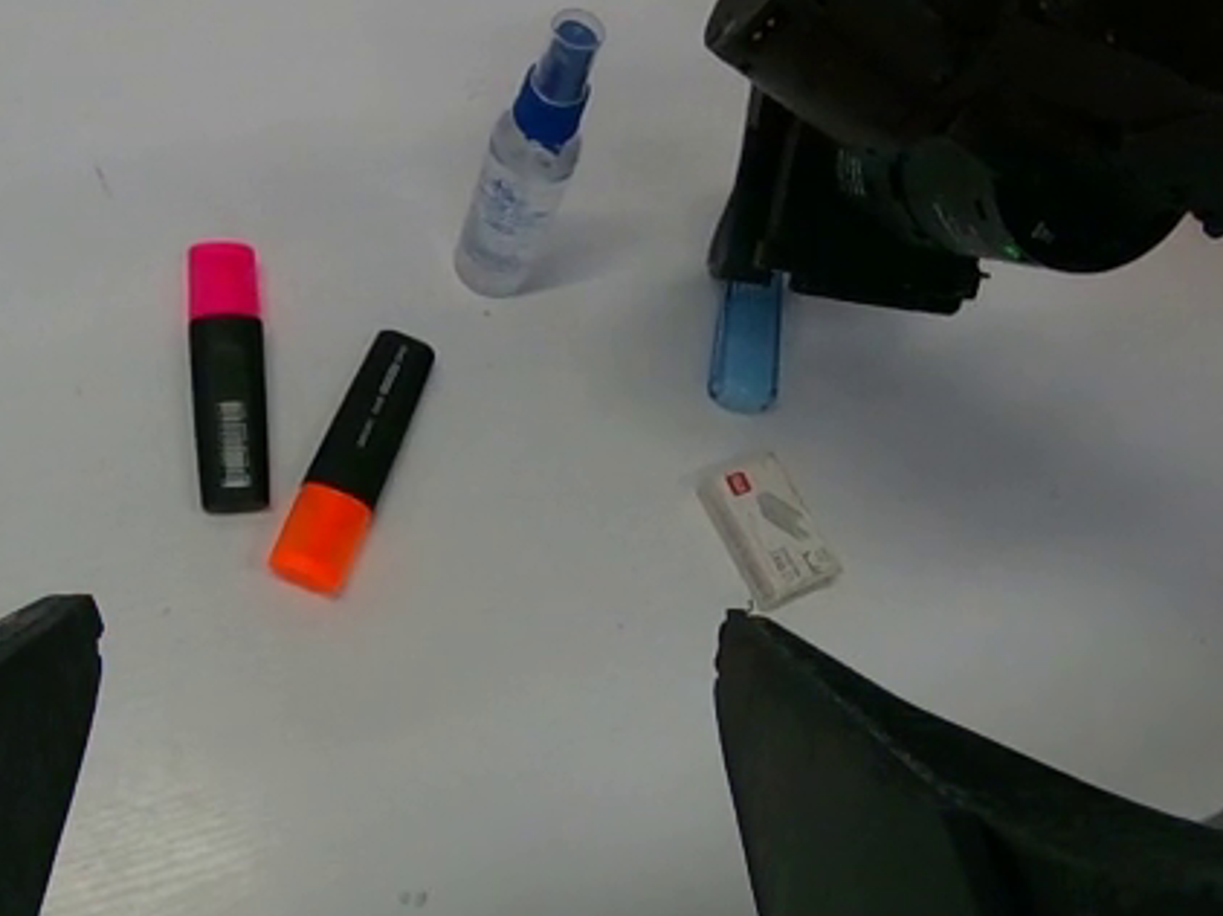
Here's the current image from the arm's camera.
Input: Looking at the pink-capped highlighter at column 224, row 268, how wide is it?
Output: ~2.6 cm.
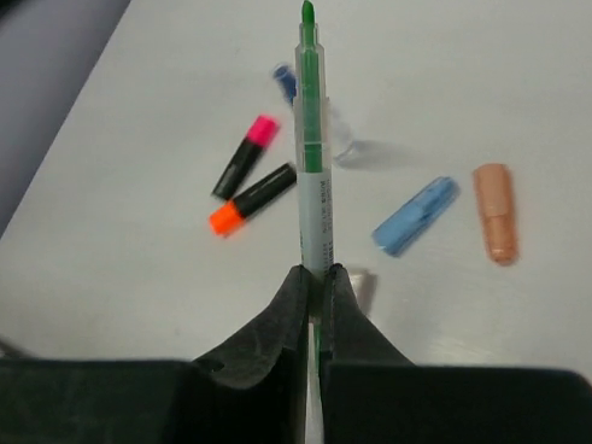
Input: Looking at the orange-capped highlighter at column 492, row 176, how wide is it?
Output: ~2.7 cm.
